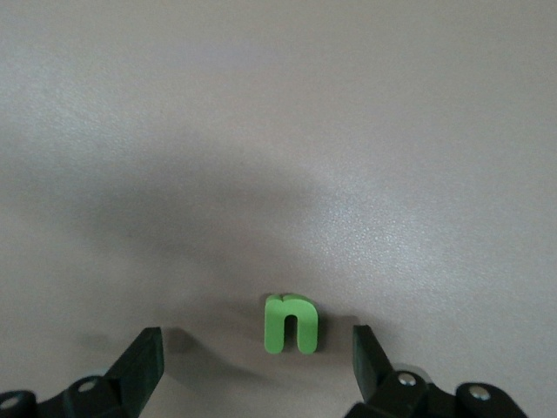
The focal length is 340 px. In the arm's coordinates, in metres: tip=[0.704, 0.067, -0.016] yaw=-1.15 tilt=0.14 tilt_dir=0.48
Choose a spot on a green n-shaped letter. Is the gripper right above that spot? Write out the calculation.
Green n-shaped letter: pixel (294, 305)
Spot straight below the gripper: (258, 333)
Offset right in the image ≈ 0.017 m
Offset up in the image ≈ 0.019 m
Image right, in the arm's axes = (cos(yaw), sin(yaw)) = (cos(-1.15), sin(-1.15)) = (0.408, -0.913)
Image up, in the arm's axes = (-sin(yaw), cos(yaw)) = (0.913, 0.408)
Move = offset right × image right + offset up × image up = 0.017 × (0.408, -0.913) + 0.019 × (0.913, 0.408) = (0.024, -0.008) m
Target = tip + move = (0.704, 0.067) + (0.024, -0.008) = (0.728, 0.059) m
Length of the move = √(0.024² + (-0.008)²) = 0.025 m
Lined up (within 0.02 m)? 0.025 ≥ 0.02, so no
